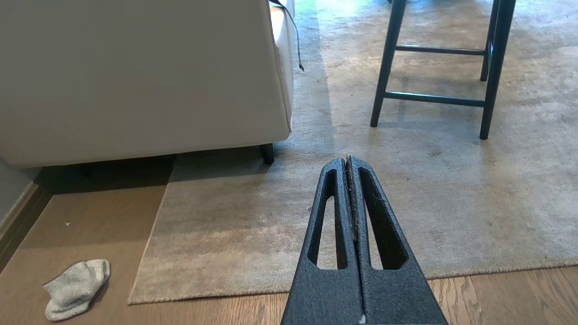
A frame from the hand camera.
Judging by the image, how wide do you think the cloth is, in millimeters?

110

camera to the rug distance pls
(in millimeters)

922

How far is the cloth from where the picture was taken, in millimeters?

785

